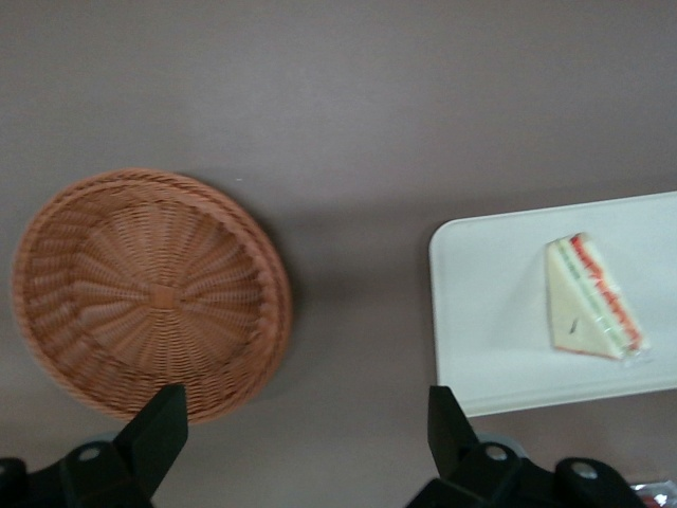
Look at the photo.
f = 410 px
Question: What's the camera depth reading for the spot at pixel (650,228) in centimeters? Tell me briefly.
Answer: 49.6cm, roughly.

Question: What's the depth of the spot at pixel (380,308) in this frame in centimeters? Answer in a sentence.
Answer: It's about 50.8cm away.

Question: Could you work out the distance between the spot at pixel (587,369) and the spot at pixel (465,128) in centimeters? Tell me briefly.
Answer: Roughly 35.7cm.

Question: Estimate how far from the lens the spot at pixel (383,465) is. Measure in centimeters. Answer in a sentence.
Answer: That's 56.6cm.

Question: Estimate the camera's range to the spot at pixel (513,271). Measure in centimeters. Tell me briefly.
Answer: Around 50.2cm.

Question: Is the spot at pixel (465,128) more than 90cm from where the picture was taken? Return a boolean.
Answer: False

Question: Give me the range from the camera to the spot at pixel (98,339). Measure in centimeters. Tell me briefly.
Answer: Looks like 48.7cm.

